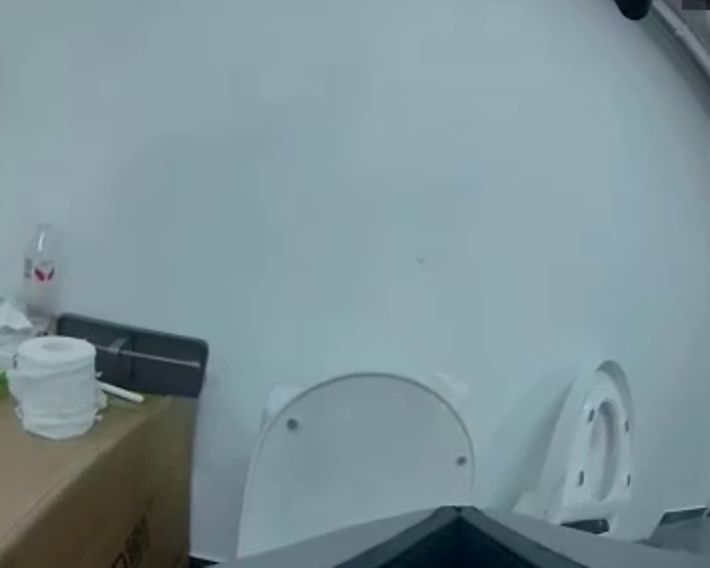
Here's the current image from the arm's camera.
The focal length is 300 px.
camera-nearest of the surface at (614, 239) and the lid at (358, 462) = the lid at (358, 462)
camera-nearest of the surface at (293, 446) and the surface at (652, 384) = the surface at (293, 446)
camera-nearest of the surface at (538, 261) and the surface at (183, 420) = the surface at (183, 420)
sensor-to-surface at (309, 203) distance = 713 mm
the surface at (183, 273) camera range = 695 mm
